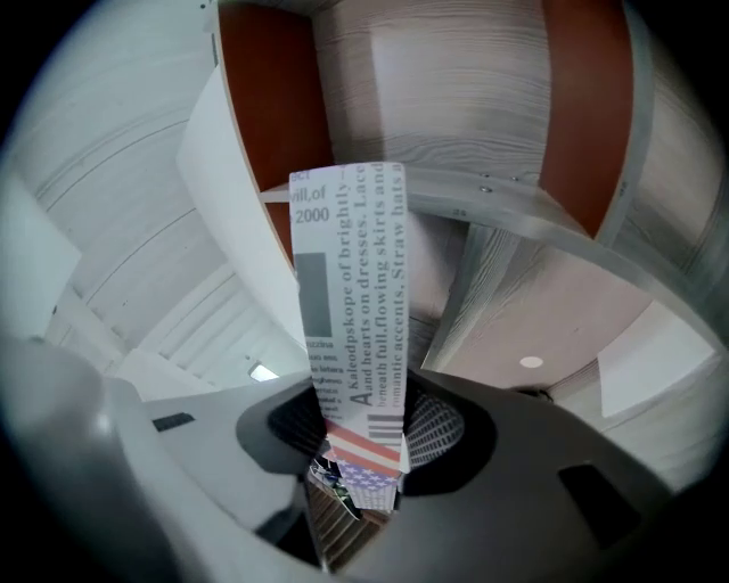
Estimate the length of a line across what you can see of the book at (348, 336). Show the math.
True span ≈ 4.2 cm
Edges: (305, 338), (406, 335)
Span in pixels = √((406 - 305)² + (338 - 335)²) = 101 px
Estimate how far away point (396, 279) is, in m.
0.06
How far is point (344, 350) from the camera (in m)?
0.07
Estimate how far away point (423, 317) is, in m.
0.36
